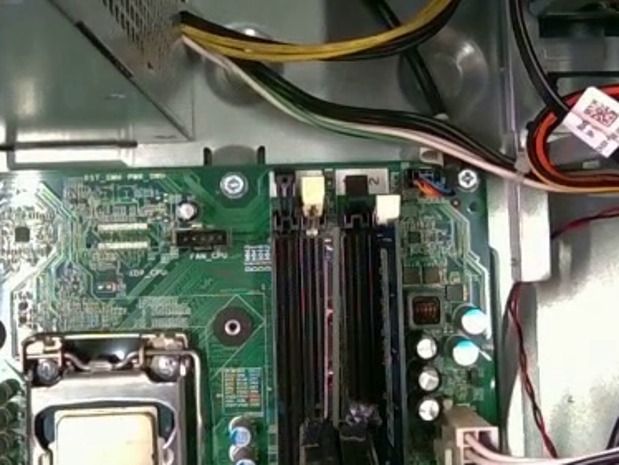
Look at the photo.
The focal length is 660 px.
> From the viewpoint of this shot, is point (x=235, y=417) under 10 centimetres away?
no
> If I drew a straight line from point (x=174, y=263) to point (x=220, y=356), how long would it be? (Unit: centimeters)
about 3.2 centimetres
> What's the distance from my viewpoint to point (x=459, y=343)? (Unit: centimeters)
about 19.8 centimetres
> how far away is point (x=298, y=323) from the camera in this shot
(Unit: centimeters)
about 19.9 centimetres
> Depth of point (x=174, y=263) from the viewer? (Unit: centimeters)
about 20.1 centimetres
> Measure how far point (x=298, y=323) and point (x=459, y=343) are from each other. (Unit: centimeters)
about 4.8 centimetres
